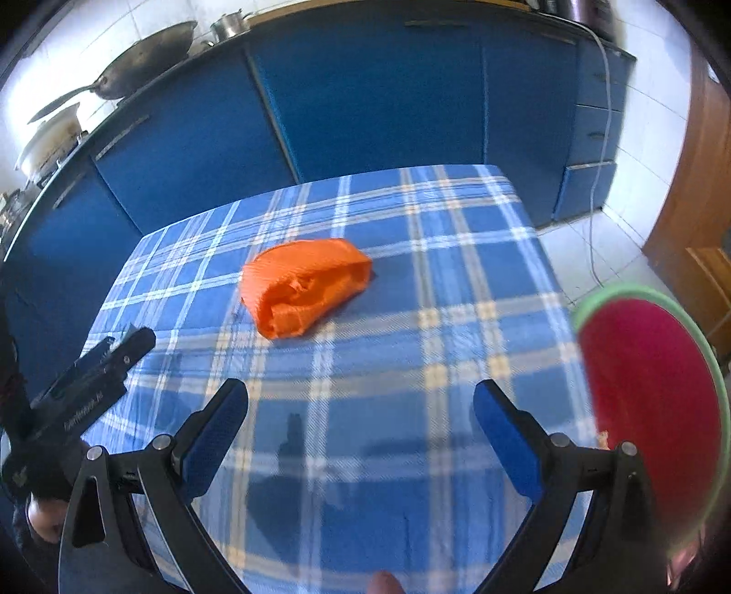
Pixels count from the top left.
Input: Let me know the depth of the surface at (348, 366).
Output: 6.5 in
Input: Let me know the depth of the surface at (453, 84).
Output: 17.3 in
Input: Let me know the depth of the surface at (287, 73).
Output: 14.0 in
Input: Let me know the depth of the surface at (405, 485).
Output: 4.6 in
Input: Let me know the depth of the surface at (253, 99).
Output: 14.9 in
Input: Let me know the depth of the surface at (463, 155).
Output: 23.2 in
